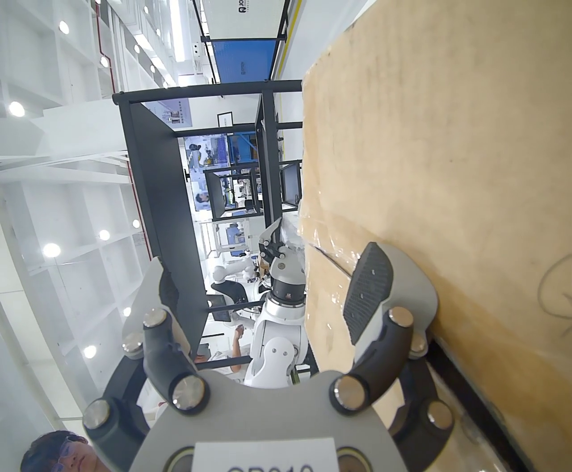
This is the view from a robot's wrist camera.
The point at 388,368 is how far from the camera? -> Around 6.1 cm.
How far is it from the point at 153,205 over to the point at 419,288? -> Around 61.4 cm.
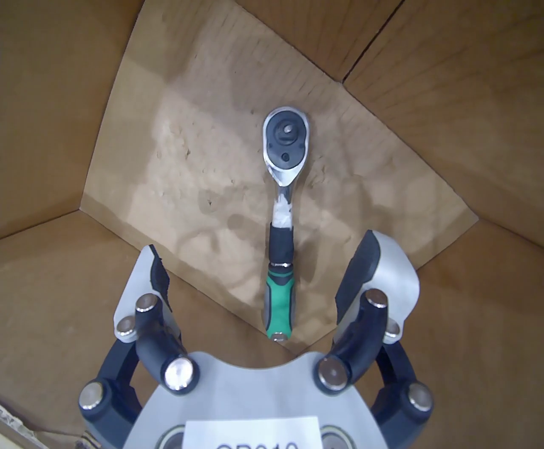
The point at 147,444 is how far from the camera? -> Around 5.0 cm.
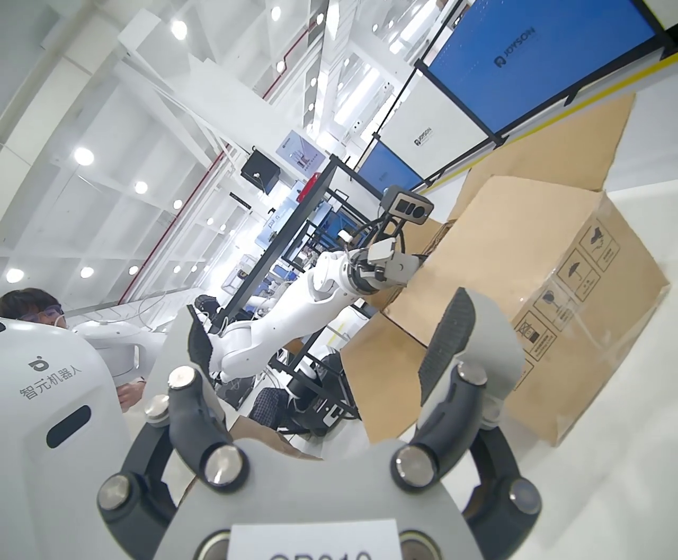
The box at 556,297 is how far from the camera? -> Around 24.9 cm.
